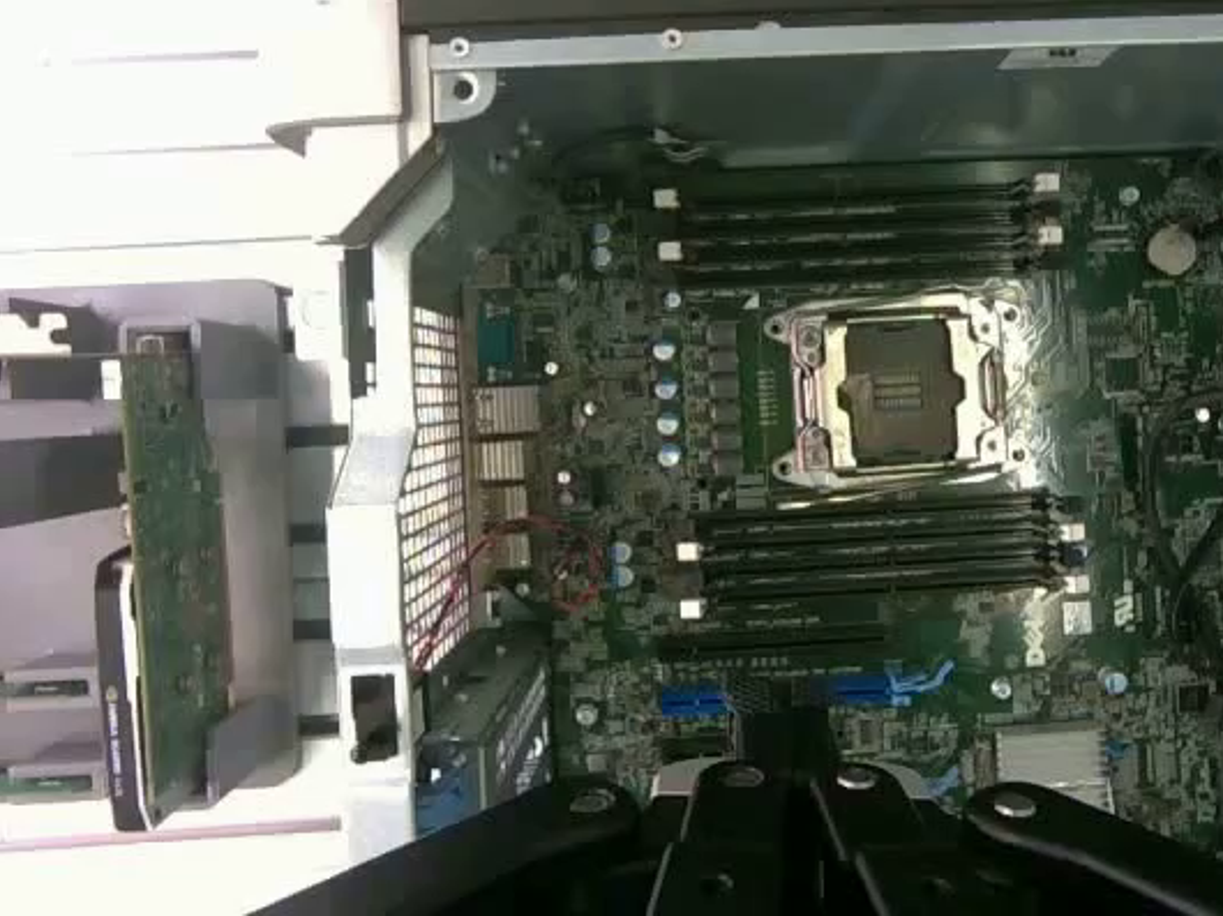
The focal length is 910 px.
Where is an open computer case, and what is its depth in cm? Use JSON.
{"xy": [379, 504], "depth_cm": 20.8}
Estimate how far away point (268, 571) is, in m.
0.368
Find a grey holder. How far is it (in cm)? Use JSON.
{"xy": [248, 361], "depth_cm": 36.1}
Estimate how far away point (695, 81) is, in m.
0.237
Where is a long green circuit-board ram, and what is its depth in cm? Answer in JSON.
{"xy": [171, 547], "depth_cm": 31.2}
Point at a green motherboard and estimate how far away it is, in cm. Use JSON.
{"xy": [693, 409], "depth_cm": 36.0}
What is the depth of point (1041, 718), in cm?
36.2
